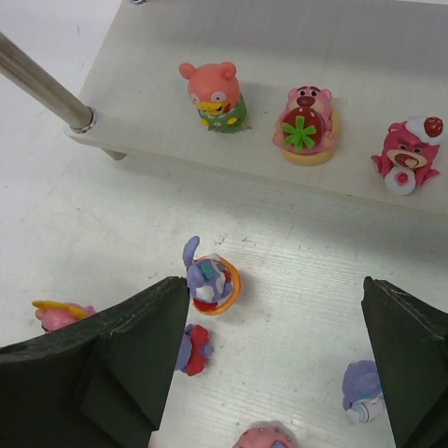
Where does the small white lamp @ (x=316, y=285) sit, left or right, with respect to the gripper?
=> The camera can't see the small white lamp from here.
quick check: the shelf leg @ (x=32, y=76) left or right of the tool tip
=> Left.
